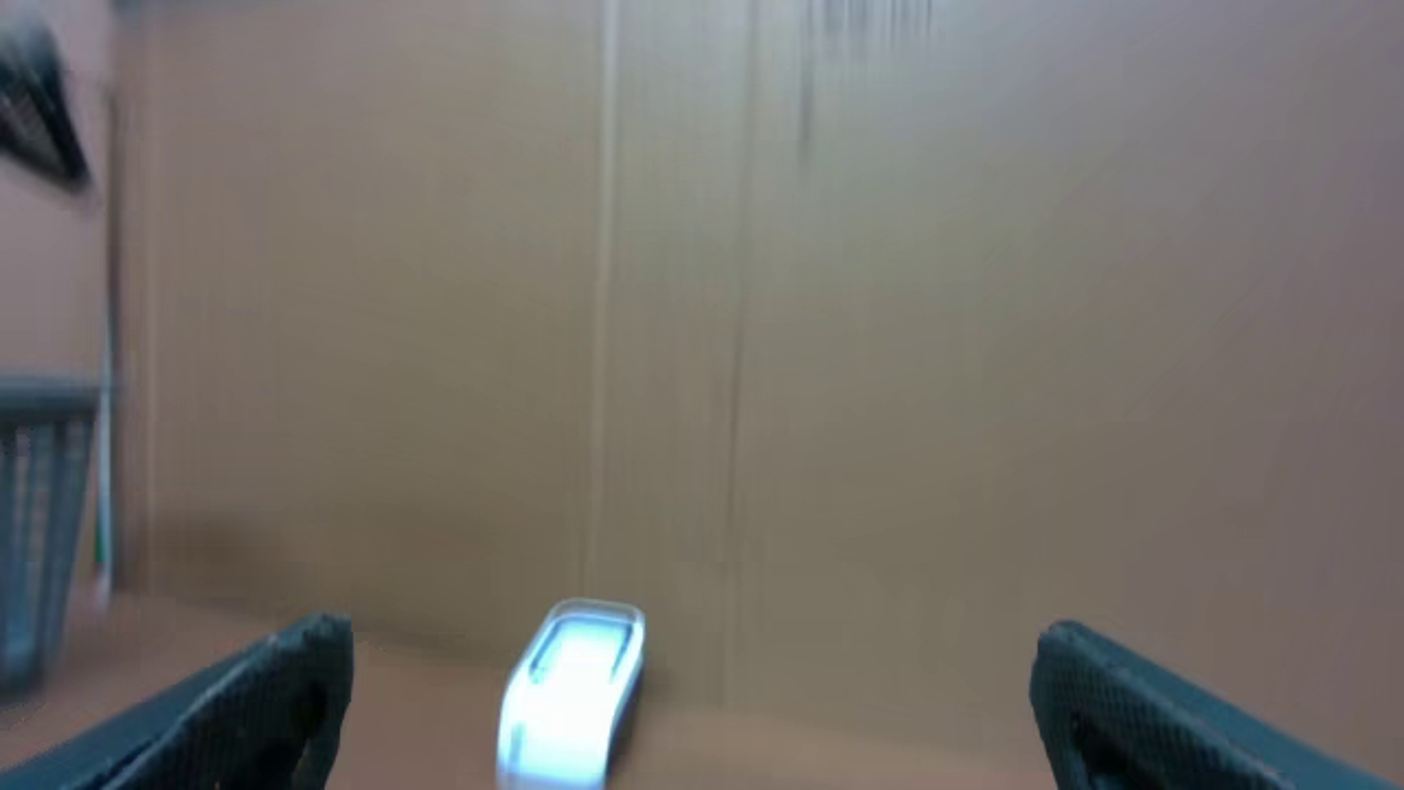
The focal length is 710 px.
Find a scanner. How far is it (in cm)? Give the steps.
Position in the image: (578, 692)
Edges: (509, 680), (626, 715)
Apparent size = √((626 − 509)² + (715 − 680)²) = 122 px
True size ≈ 9.7 cm
Distance = focal length × true size / apparent size = 710 × 9.7 / 122 = 56.5 cm
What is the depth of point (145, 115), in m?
0.908
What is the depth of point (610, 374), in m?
0.699
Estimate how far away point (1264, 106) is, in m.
0.521
